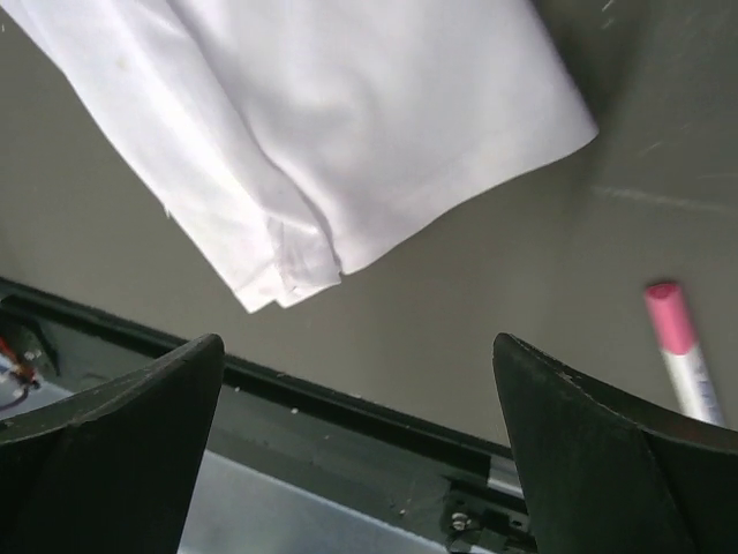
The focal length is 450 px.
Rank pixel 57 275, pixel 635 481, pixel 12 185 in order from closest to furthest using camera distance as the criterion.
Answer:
pixel 635 481
pixel 12 185
pixel 57 275

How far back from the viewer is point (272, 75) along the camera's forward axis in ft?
0.654

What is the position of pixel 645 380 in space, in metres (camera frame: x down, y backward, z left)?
(0.049, -0.220, -0.136)

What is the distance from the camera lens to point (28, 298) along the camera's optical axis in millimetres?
417

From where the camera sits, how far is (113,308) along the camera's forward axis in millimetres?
368

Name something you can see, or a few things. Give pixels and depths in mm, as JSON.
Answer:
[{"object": "pink-capped marker", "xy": [683, 353], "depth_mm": 196}]

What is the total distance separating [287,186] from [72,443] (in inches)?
6.91

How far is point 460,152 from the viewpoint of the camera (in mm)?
189

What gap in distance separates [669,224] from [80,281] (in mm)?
398

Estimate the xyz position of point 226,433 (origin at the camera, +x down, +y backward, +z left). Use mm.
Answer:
(139, -411, 130)

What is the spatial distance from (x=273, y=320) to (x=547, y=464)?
22.1 centimetres

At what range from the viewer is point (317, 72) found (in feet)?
0.627

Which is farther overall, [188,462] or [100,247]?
[100,247]

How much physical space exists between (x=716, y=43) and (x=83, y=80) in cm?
28.0

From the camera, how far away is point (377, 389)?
0.302m

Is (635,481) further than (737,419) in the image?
No

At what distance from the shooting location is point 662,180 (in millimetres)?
167

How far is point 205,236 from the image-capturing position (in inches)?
10.84
